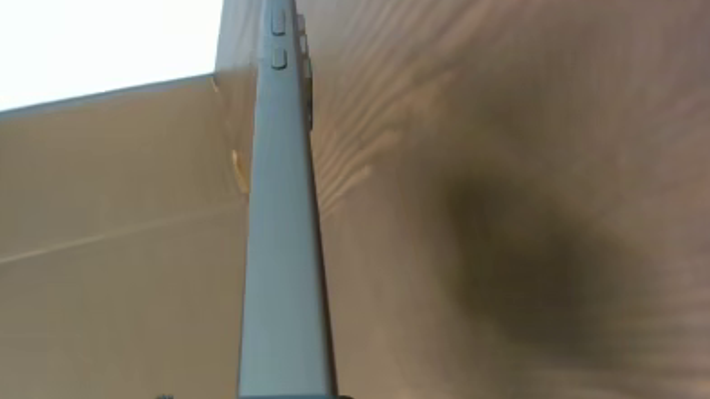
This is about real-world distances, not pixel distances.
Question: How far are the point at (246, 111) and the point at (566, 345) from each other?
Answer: Close to 56 centimetres.

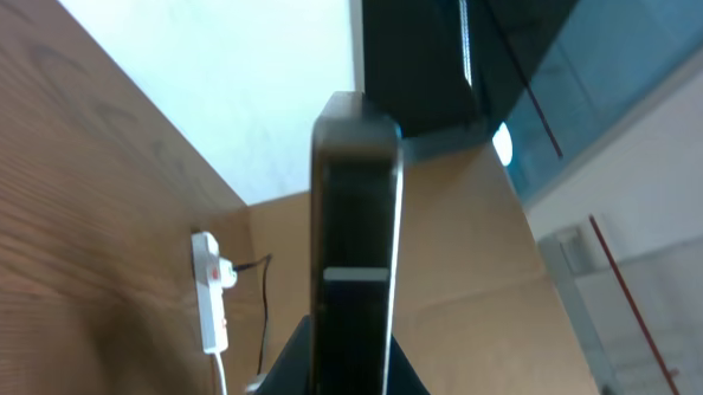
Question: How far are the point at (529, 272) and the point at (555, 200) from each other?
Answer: Close to 164 centimetres.

